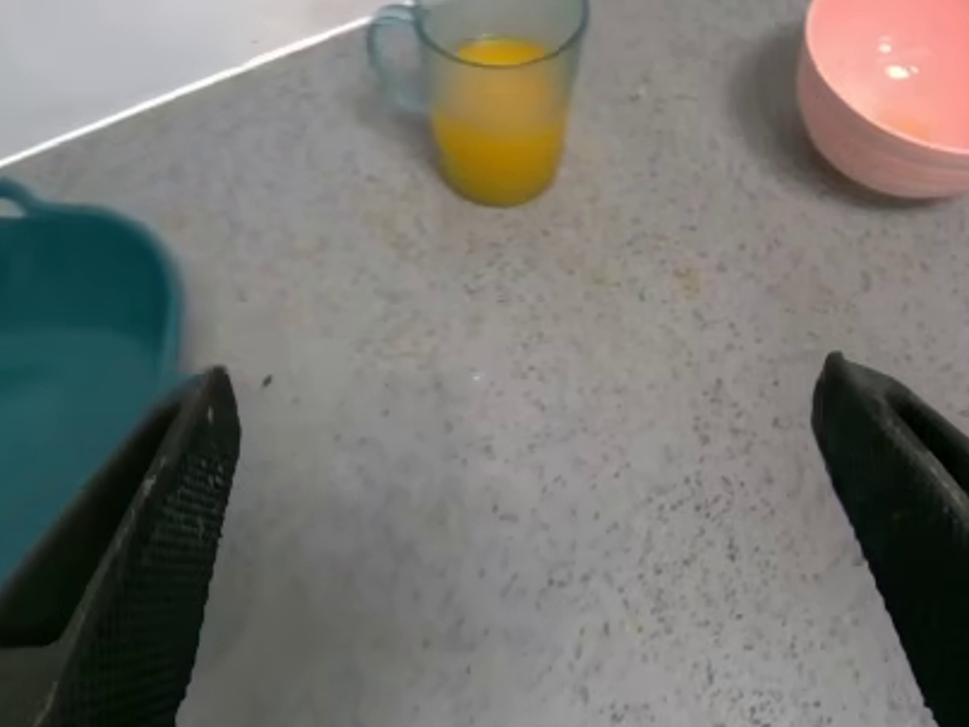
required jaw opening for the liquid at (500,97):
0.069 m
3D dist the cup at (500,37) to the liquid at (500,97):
0.057 m
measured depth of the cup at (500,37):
0.406 m
